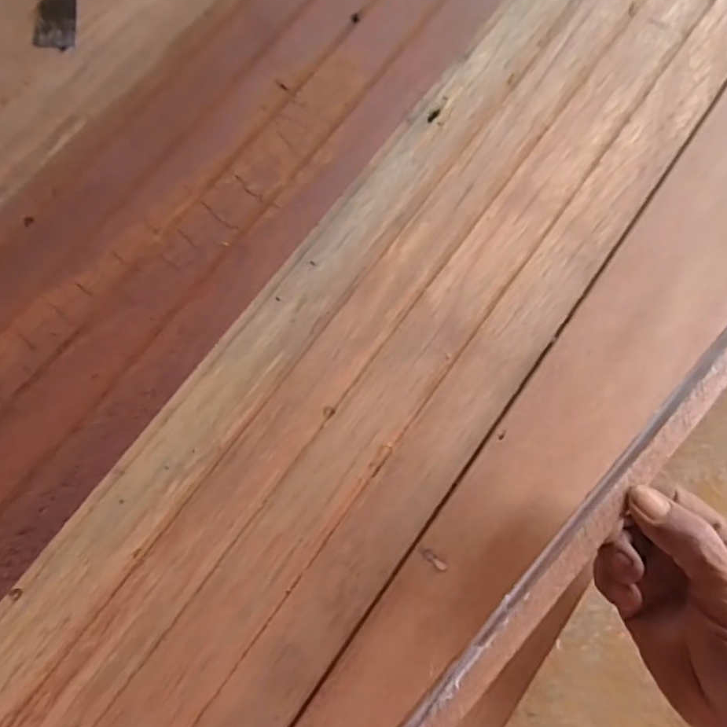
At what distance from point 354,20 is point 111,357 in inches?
14.52

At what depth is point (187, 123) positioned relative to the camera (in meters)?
0.45

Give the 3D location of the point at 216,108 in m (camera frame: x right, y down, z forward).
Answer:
(-0.126, -0.218, 0.455)

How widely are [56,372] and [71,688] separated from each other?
214mm

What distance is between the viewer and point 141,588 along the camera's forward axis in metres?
0.36

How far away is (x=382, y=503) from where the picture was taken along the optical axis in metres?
0.39

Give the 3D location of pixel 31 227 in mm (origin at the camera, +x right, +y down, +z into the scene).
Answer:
(-270, -110, 422)

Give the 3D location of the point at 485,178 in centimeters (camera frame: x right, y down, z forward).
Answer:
(9.9, -15.3, 45.8)

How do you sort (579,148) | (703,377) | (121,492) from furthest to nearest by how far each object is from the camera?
(579,148) > (121,492) > (703,377)

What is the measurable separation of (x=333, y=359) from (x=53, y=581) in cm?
24.8

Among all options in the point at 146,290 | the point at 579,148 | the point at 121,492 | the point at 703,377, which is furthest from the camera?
the point at 579,148

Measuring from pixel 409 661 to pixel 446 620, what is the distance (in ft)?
0.12

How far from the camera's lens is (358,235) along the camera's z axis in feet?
1.44

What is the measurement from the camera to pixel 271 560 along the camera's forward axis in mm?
375

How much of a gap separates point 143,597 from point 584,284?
39.4 centimetres

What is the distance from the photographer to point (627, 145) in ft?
1.55

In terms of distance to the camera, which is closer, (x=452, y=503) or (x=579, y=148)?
(x=452, y=503)

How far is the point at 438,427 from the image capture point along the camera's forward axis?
0.41 metres

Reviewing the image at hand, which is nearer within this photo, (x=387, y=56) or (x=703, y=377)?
(x=703, y=377)

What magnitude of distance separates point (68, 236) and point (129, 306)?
0.08m

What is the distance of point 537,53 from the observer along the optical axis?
49.2cm

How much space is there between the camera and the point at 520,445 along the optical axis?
401 millimetres

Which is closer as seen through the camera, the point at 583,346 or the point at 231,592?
the point at 231,592
